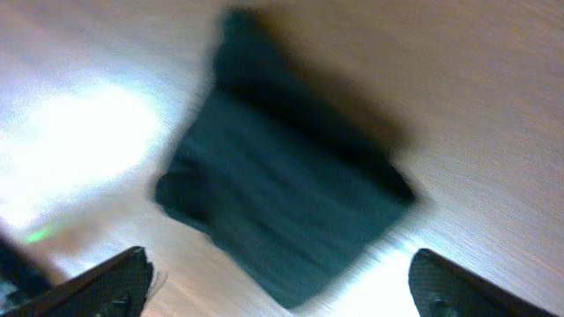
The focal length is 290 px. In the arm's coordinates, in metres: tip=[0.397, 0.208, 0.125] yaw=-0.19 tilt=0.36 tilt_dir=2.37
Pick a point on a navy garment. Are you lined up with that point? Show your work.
Navy garment: at (280, 181)
Where the gripper would land: (321, 184)
Gap right in the picture ≈ -0.028 m
Gap up in the picture ≈ -0.003 m
Picture right, in the arm's axes = (cos(yaw), sin(yaw)) = (cos(-0.19), sin(-0.19)) = (0.982, -0.189)
Picture up, in the arm's axes = (-sin(yaw), cos(yaw)) = (0.189, 0.982)
Move = gap right · picture right + gap up · picture up = -0.028 · (0.982, -0.189) + (-0.003) · (0.189, 0.982) = (-0.028, 0.002) m
New position = tip + move = (0.397, 0.208) + (-0.028, 0.002) = (0.369, 0.210) m
Length of the move = √((-0.028)² + 0.002²) = 0.028 m
Lined up (within 0.02 m)? 0.028 ≥ 0.02, so no
